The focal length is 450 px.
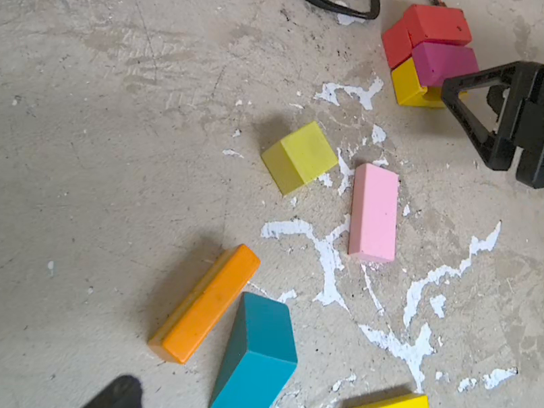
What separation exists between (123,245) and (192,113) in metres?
0.080

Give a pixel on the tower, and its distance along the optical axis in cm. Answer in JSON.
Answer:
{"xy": [438, 61], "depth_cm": 32.4}

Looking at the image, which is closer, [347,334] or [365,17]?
[347,334]

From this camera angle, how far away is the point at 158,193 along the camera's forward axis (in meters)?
0.268

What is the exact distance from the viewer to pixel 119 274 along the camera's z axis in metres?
0.253

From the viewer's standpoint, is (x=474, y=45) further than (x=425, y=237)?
Yes

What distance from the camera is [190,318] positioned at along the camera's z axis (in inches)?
9.16

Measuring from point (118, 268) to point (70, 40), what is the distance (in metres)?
0.117

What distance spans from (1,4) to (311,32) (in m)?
0.184

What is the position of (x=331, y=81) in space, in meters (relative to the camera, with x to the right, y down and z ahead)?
(0.047, -0.087, 0.333)

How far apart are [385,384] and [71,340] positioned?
0.183m

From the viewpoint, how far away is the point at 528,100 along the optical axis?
24.1cm

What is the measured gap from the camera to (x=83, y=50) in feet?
0.873

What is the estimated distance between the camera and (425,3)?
39.9 centimetres

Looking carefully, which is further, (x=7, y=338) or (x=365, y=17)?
(x=365, y=17)

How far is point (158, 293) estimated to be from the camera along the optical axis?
0.849 feet

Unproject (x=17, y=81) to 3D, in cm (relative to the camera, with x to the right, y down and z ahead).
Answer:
(-12.2, -5.9, 25.2)

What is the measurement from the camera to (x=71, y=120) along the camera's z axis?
25.8 cm
